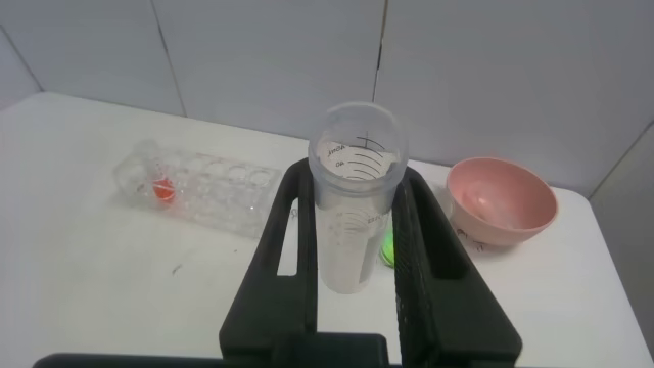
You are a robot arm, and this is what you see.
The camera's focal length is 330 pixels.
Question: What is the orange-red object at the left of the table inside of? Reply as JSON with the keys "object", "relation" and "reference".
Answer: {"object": "orange-red object", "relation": "in", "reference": "clear plastic container lying on the table"}

Question: How far away does the spot at (471,295) sit from the point where this was shot?
Answer: roughly 7.3cm

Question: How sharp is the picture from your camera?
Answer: It is somewhat soft, with fine details a little blurred.

Question: how far apart the point @ (352,199) and the spot at (553,53)
Answer: roughly 49.1cm

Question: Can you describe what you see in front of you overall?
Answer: My two black gripper fingers are around a clear, cup-like container with dark markings, above a white table. A clear plastic container with something orange-red in it lies to the left, and a pink bowl sits to the right with a bit of something green nearer the middle. Plain grey panels stand behind the table.

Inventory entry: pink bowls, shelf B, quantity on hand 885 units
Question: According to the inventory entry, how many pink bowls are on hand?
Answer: 885 units

Question: Could you estimate how far the point @ (352,199) is from the camera?
Answer: roughly 10.8cm

